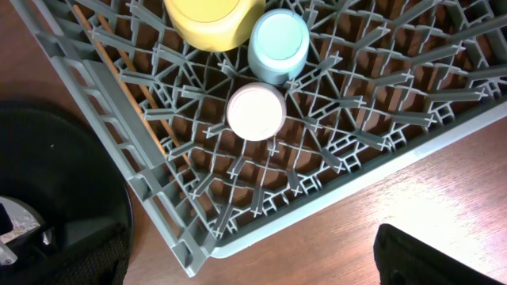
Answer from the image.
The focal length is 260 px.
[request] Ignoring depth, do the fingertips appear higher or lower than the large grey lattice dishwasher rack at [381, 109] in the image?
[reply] Lower.
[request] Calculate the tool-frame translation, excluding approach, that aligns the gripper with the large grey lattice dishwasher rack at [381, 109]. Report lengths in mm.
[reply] 178 mm to the right, 35 mm down.
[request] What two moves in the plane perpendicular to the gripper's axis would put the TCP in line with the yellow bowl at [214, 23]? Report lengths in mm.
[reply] 40 mm to the left, 73 mm up.
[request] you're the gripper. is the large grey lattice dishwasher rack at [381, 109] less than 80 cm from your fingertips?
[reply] Yes.
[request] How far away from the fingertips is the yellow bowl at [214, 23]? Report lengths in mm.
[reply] Approx. 239 mm.
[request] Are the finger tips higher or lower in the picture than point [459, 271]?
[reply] Higher.
